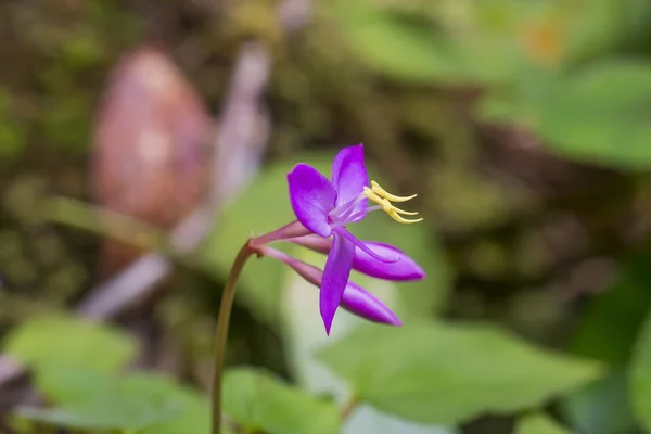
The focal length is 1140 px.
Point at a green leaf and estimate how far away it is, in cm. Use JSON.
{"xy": [451, 371], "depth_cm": 20.8}
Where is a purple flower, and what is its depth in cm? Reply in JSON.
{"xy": [333, 220], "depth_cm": 14.5}
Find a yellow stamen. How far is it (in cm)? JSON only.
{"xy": [387, 204], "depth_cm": 14.9}
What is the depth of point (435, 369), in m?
0.21
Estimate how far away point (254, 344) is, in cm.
27.2
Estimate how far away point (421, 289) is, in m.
0.27
